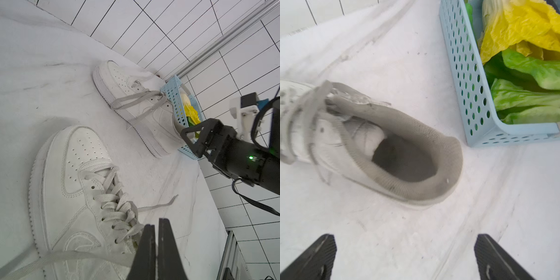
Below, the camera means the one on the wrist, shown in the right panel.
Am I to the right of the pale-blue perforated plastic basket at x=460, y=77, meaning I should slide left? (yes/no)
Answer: no
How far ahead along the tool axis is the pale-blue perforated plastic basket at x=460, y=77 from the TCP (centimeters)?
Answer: 20.3 centimeters
